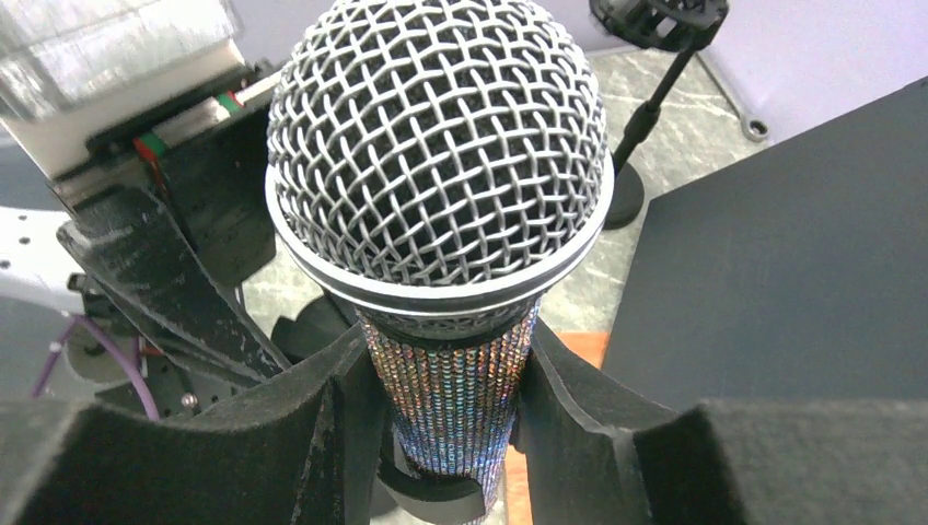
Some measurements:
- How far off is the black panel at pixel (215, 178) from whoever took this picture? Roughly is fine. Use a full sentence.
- Relative to the camera, the black panel at pixel (215, 178) sits at a depth of 14 centimetres.
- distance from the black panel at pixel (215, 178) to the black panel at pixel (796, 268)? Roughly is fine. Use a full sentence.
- The vector from the black panel at pixel (215, 178) to the black panel at pixel (796, 268) has a length of 37 centimetres.
